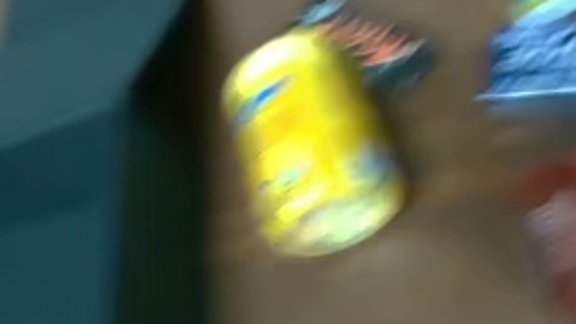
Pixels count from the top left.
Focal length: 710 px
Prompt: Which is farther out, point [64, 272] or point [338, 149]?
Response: point [64, 272]

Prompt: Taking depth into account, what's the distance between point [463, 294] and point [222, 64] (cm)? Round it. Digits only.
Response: 20

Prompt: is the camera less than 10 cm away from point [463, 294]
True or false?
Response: false

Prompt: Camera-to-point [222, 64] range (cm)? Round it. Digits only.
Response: 42

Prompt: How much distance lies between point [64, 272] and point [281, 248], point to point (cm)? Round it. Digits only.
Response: 14

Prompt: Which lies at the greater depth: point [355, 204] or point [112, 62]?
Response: point [112, 62]

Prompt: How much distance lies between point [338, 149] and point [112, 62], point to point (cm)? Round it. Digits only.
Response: 14

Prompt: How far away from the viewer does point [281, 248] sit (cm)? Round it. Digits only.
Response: 35

